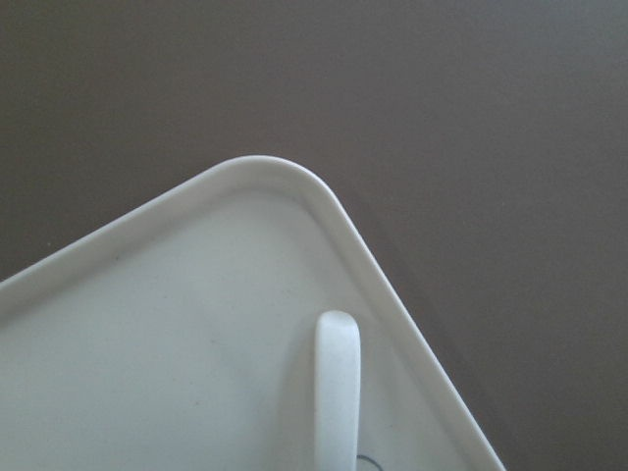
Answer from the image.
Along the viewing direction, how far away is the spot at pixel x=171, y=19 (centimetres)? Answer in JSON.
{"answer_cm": 19.2}

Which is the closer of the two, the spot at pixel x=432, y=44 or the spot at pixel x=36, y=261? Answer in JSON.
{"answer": "spot at pixel x=36, y=261"}

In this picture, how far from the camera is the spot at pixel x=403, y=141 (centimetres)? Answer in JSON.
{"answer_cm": 19.6}

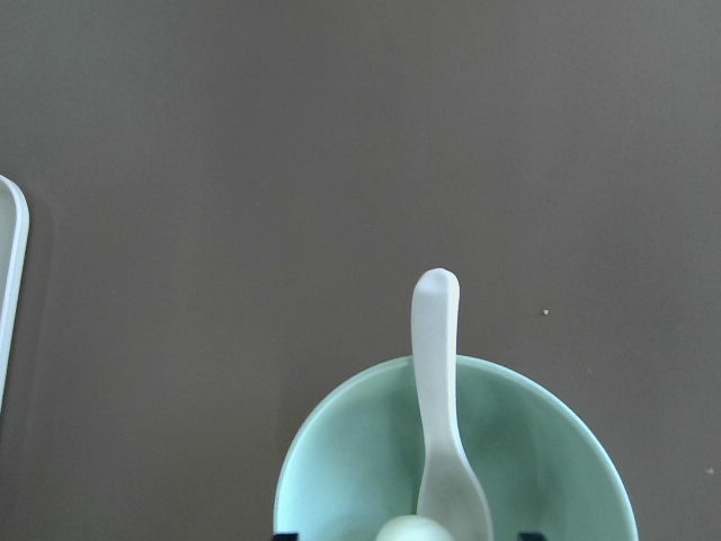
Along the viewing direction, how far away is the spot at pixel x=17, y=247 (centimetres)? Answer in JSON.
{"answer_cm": 32.5}

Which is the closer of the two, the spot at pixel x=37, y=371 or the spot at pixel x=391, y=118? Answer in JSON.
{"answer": "spot at pixel x=391, y=118"}

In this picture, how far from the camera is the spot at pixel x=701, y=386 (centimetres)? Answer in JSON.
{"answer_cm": 22.2}

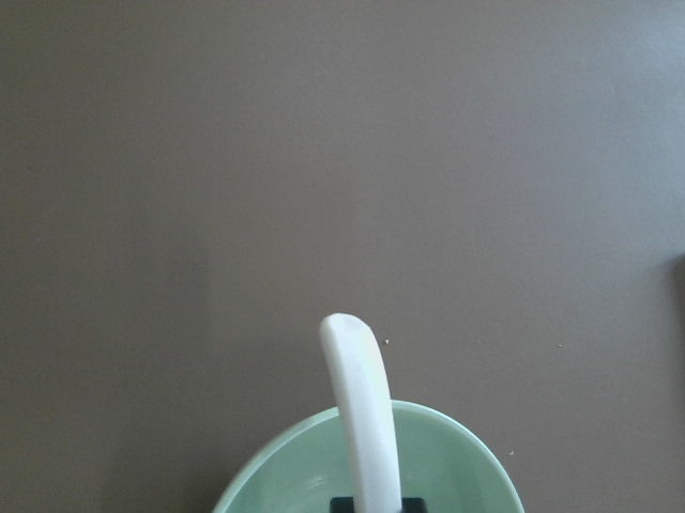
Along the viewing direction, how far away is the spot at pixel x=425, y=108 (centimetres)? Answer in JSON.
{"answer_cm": 29.0}

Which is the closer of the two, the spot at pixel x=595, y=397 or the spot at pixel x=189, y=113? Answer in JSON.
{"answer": "spot at pixel x=189, y=113"}

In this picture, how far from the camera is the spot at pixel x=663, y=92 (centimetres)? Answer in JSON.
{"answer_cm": 36.7}

